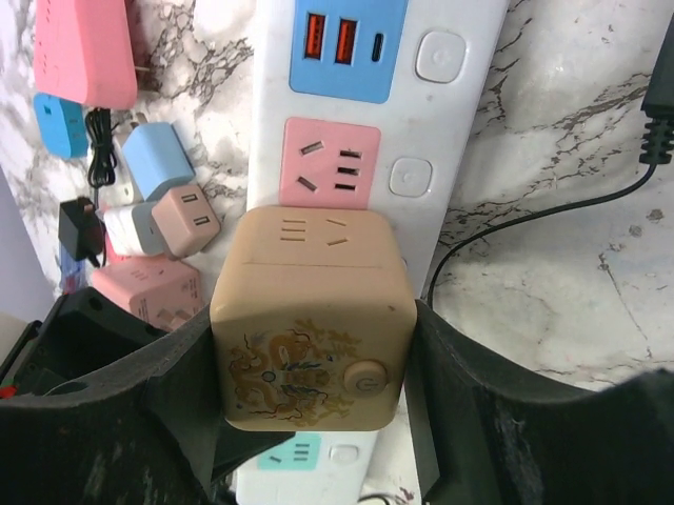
Q1. A tool is carried from the tan cube-shaped plug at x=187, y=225 straight over to the long white power strip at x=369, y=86. Does it head right or left in the picture? Return JSON.
A1. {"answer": "right"}

Q2. From the viewpoint of someone standing in front of the camera but facing away from the lens, on which side, right or left, does the tan cube adapter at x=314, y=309 sit relative to the tan cube-shaped plug? Return JSON.
A2. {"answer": "right"}

